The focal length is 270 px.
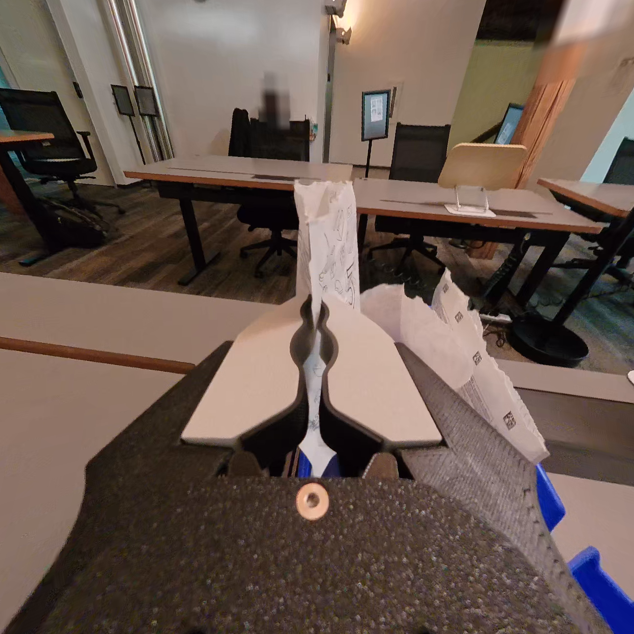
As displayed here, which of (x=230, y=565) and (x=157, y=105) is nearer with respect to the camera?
(x=230, y=565)

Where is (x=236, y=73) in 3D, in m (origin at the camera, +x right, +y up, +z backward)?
(-1.045, 3.152, -3.474)

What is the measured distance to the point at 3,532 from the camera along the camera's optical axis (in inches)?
8.58

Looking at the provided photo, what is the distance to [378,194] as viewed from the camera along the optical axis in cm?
158.9

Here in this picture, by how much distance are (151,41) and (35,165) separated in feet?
7.76

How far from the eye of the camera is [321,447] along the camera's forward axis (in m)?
0.17

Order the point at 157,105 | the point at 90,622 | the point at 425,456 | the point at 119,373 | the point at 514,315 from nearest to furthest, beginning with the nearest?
1. the point at 90,622
2. the point at 425,456
3. the point at 119,373
4. the point at 514,315
5. the point at 157,105

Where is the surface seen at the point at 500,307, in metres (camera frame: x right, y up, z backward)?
(1.298, 0.065, -1.900)

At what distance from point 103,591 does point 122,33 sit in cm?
528.4

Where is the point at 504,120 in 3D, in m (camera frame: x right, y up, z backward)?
(1.478, 1.547, -2.119)

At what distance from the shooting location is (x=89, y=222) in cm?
229.9

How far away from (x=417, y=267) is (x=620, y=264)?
1.41m

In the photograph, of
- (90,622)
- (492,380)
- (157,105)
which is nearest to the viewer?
(90,622)

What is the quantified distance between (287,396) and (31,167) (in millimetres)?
3787

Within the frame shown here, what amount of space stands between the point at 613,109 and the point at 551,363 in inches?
161.44

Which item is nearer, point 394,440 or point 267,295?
point 394,440

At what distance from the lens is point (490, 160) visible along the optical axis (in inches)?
50.30

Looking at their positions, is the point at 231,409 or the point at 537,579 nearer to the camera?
the point at 537,579

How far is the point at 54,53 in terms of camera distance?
126.77 inches

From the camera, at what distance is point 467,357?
0.860 feet

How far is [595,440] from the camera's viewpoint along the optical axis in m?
0.37

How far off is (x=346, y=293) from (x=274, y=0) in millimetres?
4653

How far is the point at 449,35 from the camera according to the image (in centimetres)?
482.7
